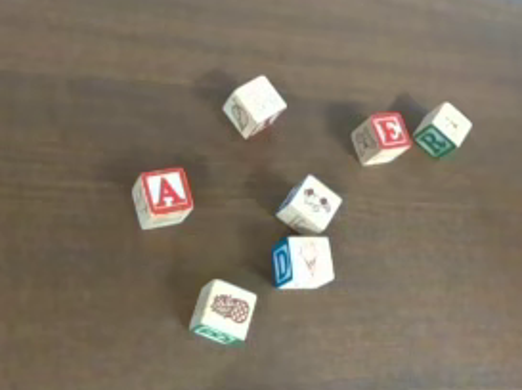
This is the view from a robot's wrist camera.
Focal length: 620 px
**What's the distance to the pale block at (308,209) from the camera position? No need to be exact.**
From the lens, the pale block at (308,209) is about 44 cm away.

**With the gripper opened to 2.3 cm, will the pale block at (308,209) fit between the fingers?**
No

